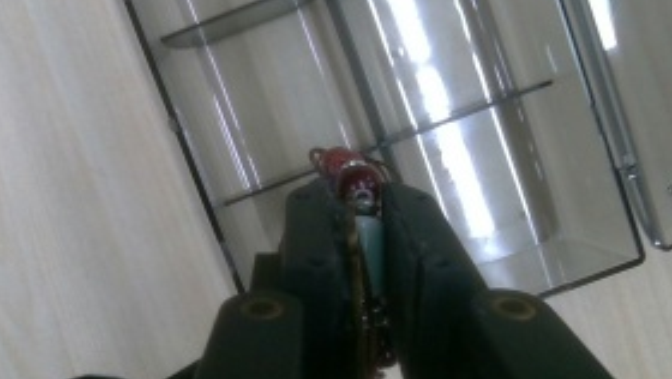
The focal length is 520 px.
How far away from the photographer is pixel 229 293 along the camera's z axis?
206 millimetres

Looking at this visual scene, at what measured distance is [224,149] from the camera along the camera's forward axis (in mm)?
199

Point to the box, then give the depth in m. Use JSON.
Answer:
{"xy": [471, 46], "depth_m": 0.201}

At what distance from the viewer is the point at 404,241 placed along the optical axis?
87mm

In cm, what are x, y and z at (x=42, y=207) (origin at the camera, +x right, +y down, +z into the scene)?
(-11.5, 0.7, 19.7)

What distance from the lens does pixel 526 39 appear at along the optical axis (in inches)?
7.92

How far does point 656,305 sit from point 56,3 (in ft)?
0.876

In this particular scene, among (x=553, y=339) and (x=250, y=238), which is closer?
(x=553, y=339)

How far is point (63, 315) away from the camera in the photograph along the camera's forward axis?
203 millimetres

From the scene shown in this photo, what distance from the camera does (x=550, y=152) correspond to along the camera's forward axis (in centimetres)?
20.8

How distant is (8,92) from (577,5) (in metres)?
0.217

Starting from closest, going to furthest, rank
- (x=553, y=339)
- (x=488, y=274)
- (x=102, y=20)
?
(x=553, y=339), (x=102, y=20), (x=488, y=274)

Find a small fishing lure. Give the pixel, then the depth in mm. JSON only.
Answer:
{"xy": [354, 169], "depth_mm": 114}

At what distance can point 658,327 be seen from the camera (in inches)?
8.82

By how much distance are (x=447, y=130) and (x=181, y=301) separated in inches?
4.91

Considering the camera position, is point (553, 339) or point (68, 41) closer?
point (553, 339)

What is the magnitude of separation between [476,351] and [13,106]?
0.195 m

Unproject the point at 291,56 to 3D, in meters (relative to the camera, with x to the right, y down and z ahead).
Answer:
(-0.017, -0.050, 0.196)

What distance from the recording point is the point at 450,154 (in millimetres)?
206
